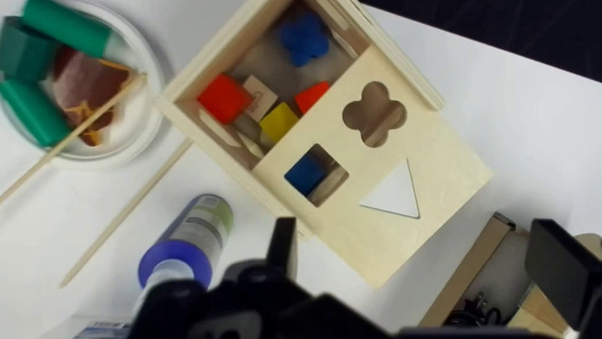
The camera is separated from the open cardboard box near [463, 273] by 44.1 centimetres.
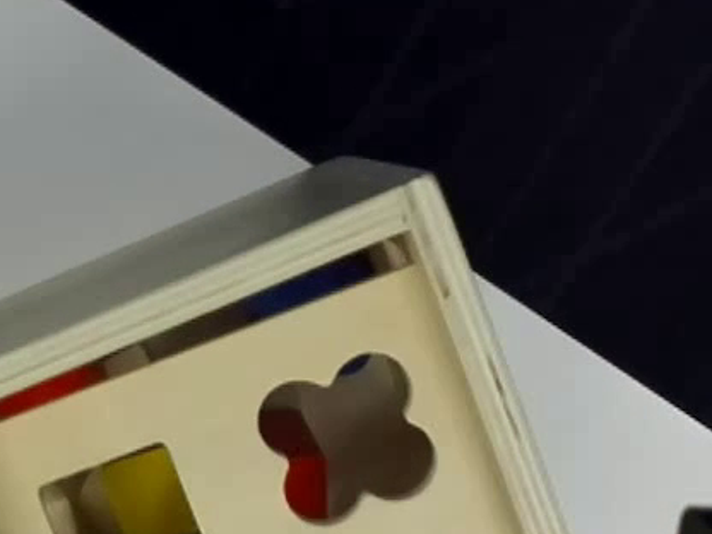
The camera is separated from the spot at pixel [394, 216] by 29.3 centimetres.
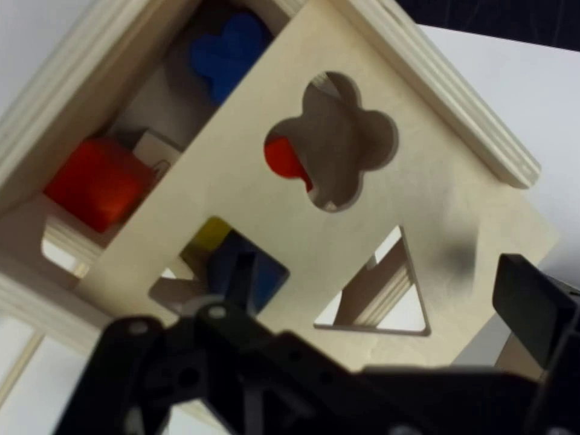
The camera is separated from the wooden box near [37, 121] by 11.4 centimetres.
